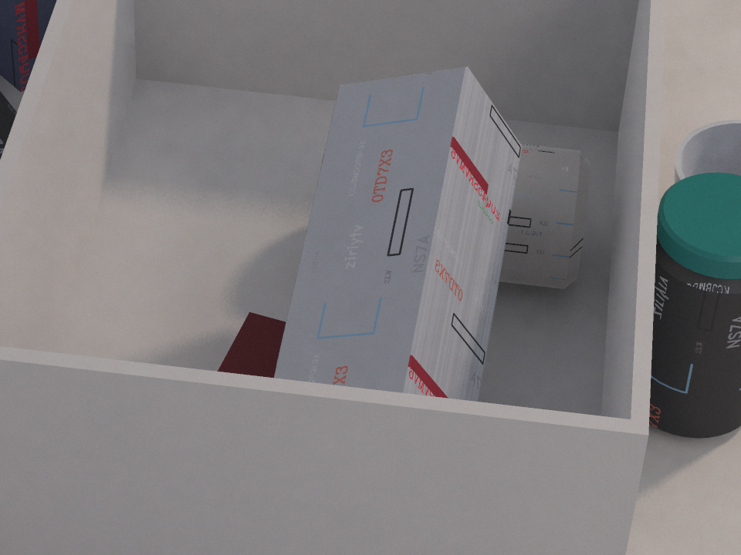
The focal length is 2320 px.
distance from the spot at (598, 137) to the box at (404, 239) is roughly thirty centimetres
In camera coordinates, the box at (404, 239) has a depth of one hundred eight centimetres.
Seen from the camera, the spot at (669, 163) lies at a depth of one hundred thirty-four centimetres.
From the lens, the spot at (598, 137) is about one hundred thirty-five centimetres away.
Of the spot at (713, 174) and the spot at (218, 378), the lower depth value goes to the spot at (218, 378).
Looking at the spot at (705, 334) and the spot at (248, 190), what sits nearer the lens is the spot at (705, 334).
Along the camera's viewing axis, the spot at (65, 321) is one hundred twenty-two centimetres out.
